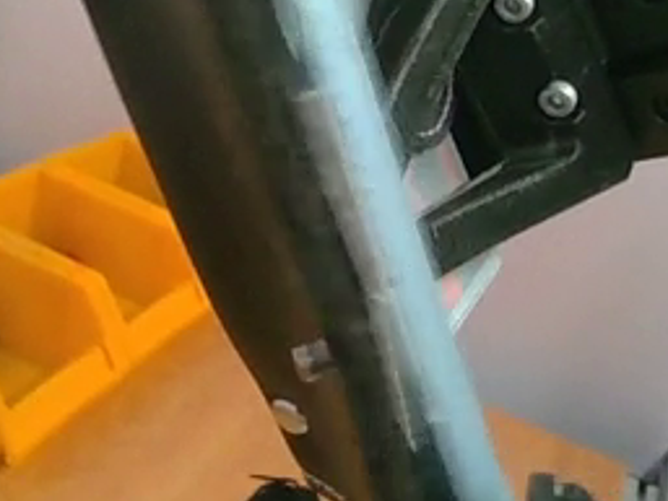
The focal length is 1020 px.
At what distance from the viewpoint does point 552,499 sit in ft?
0.29

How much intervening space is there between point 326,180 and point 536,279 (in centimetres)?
78.2

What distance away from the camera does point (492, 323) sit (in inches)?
34.30

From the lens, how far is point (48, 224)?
83.4 centimetres

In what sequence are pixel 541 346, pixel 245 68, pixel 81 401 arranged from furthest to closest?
1. pixel 541 346
2. pixel 81 401
3. pixel 245 68

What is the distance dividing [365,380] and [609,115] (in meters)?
0.12

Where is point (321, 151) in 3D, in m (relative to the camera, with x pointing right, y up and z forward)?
(-0.001, 0.008, 0.080)

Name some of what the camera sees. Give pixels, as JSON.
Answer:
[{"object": "holder", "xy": [240, 159]}]

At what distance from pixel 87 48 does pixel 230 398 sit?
14.41 inches

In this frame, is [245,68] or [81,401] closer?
[245,68]

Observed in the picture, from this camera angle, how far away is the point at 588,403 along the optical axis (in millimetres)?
866

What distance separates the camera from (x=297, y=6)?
0.254 ft

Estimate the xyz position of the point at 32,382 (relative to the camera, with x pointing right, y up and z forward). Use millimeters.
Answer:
(-198, -87, 700)

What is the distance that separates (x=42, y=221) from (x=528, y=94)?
70.0cm

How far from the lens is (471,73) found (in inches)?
7.48

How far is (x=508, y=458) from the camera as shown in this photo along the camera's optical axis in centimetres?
77.6

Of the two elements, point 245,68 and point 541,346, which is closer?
point 245,68

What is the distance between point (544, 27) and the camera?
0.597 ft
